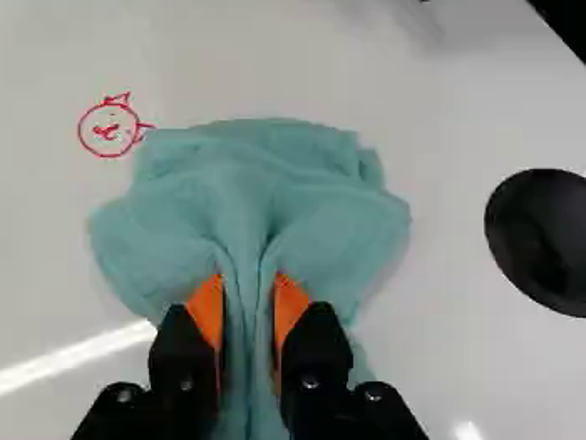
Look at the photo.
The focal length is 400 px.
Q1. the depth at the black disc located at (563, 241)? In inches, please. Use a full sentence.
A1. The black disc located at (563, 241) sits 8.9 inches from the camera.

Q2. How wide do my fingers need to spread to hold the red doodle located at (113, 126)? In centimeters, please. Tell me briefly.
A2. The red doodle located at (113, 126) is roughly 4.1 centimeters across.

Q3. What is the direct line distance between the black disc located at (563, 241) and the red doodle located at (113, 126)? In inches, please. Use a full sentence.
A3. From the black disc located at (563, 241) to the red doodle located at (113, 126) it is 11.0 inches.

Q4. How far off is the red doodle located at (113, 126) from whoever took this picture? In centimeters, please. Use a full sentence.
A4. The red doodle located at (113, 126) is at a depth of 26.2 centimeters.

